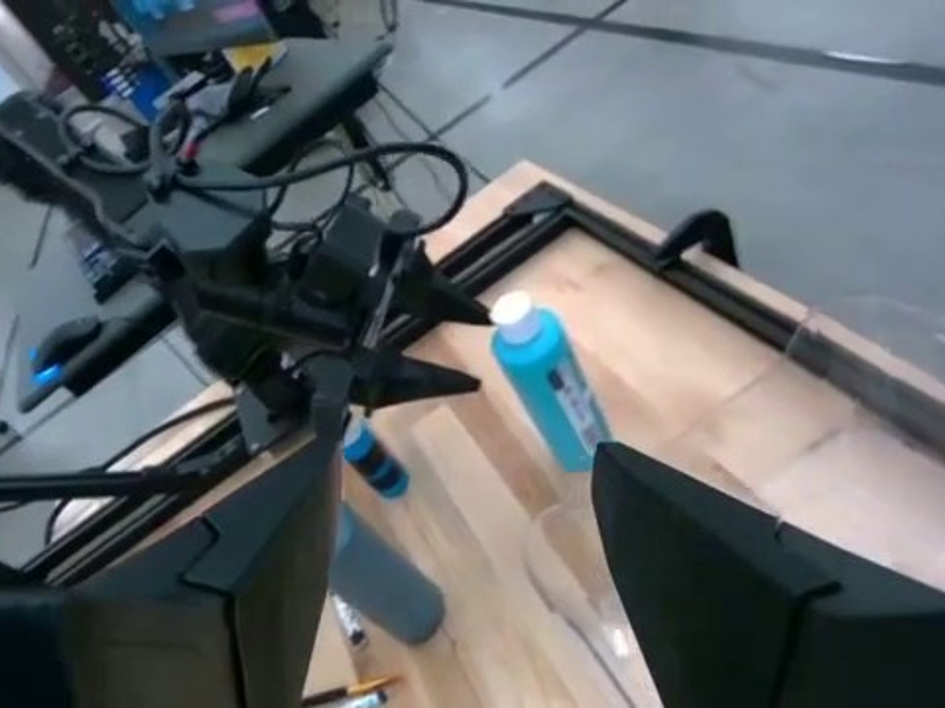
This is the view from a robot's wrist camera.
the white cap offset from the fingertips along pointing direction - 30 centimeters
fingertips to the light blue bottle near x=532, y=351 - 32 centimeters
the white cap horizontal side vs hand - right
